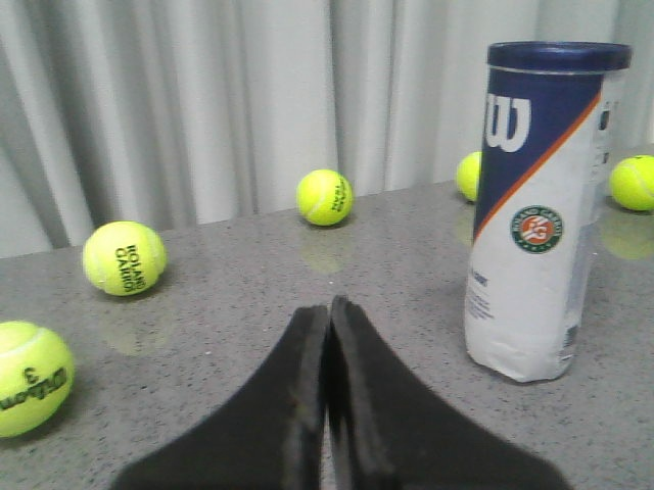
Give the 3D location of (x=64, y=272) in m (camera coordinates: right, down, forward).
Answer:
(-0.264, 0.050, 0.506)

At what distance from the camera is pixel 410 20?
60.1 cm

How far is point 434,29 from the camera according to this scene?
63.6 centimetres

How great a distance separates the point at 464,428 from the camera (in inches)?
2.67

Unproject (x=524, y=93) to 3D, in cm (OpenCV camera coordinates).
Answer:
(10.5, -6.9, 27.0)

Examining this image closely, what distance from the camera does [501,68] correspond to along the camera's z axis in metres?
0.277

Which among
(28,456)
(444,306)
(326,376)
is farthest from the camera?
(444,306)

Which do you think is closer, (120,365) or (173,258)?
(120,365)

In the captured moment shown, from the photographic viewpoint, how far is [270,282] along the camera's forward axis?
1.563 feet

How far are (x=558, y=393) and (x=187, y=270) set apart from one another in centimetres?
34.4

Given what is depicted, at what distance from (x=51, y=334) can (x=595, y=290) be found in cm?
42.9

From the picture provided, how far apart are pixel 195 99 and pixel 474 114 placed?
0.390 metres

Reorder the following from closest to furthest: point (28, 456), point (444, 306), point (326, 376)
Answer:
point (326, 376) → point (28, 456) → point (444, 306)

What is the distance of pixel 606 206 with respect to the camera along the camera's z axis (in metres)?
0.620

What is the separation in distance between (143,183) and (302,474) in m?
0.563

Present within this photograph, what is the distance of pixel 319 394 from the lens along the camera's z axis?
8.4 centimetres

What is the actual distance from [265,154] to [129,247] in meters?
0.241

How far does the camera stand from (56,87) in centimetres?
52.1

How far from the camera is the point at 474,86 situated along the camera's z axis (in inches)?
27.41

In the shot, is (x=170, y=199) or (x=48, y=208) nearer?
(x=48, y=208)

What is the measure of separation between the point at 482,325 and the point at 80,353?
29.7cm

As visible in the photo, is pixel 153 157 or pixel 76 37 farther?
pixel 153 157

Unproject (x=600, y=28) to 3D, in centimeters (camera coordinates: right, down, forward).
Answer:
(38.1, -27.2, 70.7)
